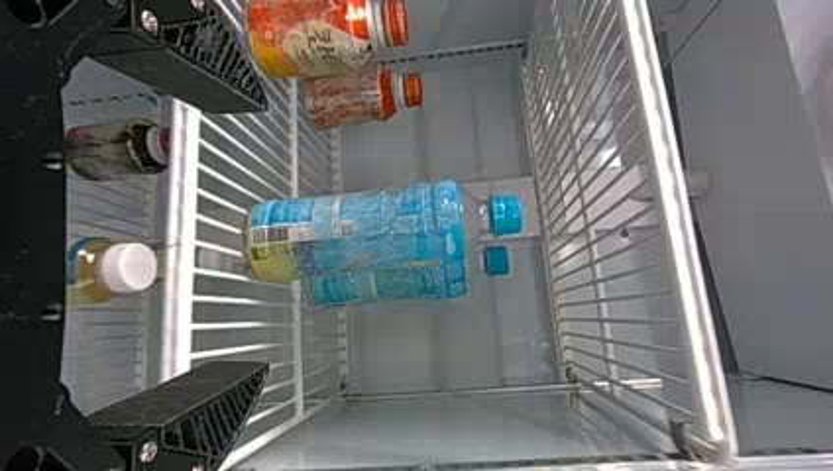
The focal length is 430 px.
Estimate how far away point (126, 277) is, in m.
0.34
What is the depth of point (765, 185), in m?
0.43
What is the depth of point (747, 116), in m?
0.45
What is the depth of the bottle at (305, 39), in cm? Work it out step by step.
Real size ≈ 12.8 cm
Edges: (250, 39), (407, 39)
Size in the image = 407 - 250 = 157 px
Distance = focal length * real size / size in the image = 430 * 12.8 / 157 = 35.1 cm
